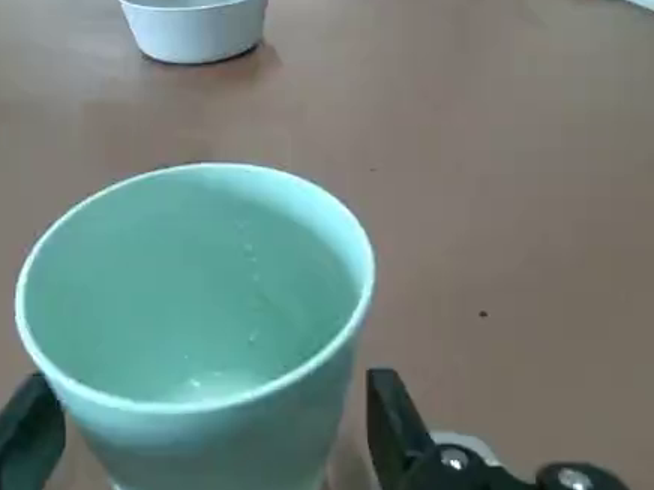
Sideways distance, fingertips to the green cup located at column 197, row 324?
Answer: Close to 7 mm left.
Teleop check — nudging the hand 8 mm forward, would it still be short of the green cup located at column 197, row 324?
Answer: Yep
